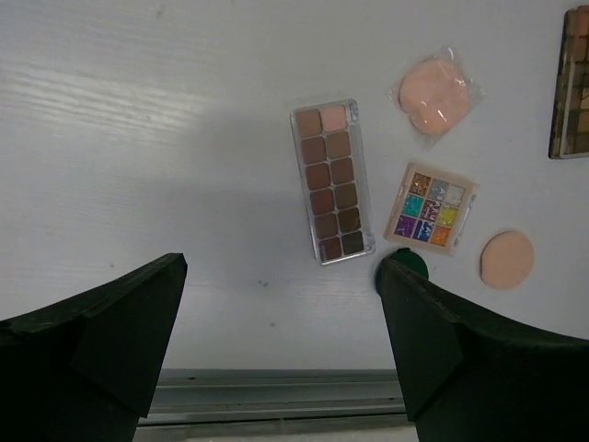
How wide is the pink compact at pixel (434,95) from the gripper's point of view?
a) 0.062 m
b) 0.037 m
a
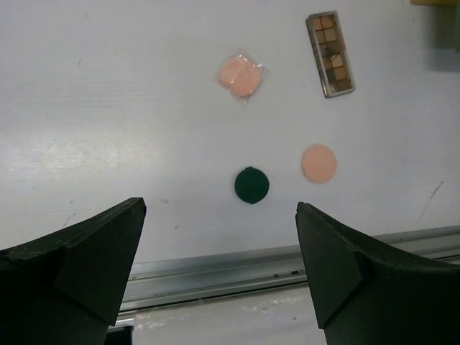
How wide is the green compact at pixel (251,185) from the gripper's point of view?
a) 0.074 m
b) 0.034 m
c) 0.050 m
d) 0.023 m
c
